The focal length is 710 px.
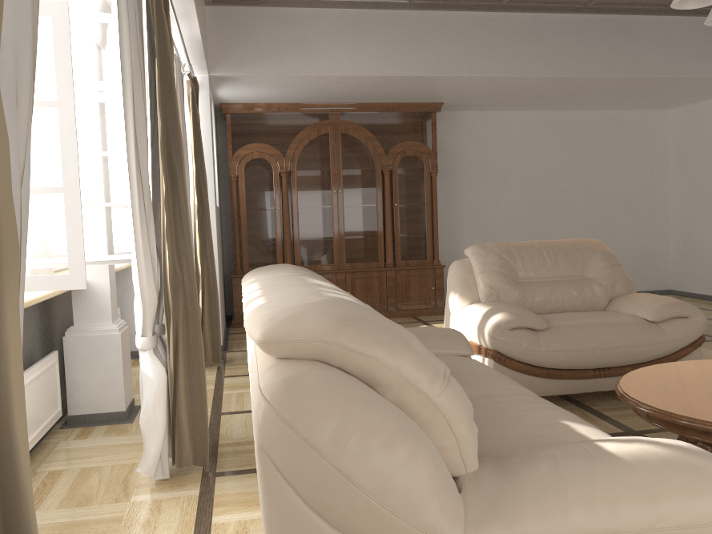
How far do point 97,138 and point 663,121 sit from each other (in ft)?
23.5

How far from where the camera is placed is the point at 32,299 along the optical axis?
2.92m

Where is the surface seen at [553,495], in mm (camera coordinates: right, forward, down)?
(382, 1364, 445)

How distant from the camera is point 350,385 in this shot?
138 centimetres

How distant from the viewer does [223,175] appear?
25.9ft

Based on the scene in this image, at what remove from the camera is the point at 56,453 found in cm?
346

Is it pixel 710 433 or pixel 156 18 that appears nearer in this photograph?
pixel 710 433

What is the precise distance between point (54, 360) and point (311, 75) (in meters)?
3.33

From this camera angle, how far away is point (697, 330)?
3.90 m

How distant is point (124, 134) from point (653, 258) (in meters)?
7.69

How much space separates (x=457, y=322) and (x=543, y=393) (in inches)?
27.9

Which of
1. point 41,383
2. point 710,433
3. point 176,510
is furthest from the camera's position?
point 41,383

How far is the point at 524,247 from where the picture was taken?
4492mm

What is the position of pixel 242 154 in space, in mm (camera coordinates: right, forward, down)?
(-1168, 7354, -1153)

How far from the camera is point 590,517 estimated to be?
4.41 ft

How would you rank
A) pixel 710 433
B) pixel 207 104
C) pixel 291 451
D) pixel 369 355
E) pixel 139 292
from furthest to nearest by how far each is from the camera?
pixel 207 104 > pixel 139 292 > pixel 710 433 > pixel 369 355 > pixel 291 451

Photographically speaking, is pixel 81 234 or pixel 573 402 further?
pixel 573 402

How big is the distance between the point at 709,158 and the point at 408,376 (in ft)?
25.6

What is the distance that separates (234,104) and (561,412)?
19.2ft

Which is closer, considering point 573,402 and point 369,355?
point 369,355

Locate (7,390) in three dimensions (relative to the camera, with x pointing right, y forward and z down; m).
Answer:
(-0.42, 0.88, 0.15)

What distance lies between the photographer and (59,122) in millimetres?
2288

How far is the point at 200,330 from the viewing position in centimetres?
306
